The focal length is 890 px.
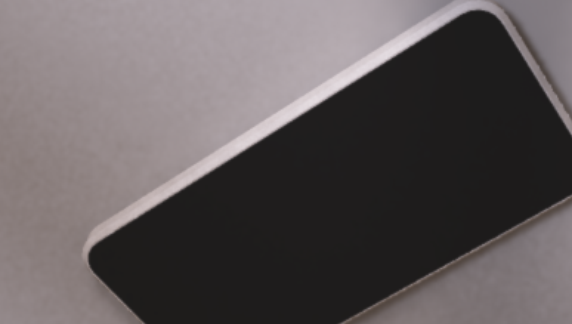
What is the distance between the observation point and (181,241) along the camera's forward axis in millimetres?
264

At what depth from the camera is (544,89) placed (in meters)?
0.24

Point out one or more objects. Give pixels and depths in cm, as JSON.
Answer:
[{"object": "phone", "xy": [346, 196], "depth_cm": 25.5}]

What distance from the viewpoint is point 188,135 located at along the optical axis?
0.26m

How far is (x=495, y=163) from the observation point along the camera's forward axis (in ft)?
0.81

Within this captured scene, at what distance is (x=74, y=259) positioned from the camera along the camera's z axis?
0.28 metres

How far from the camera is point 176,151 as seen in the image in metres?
0.26

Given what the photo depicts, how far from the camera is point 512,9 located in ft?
0.77
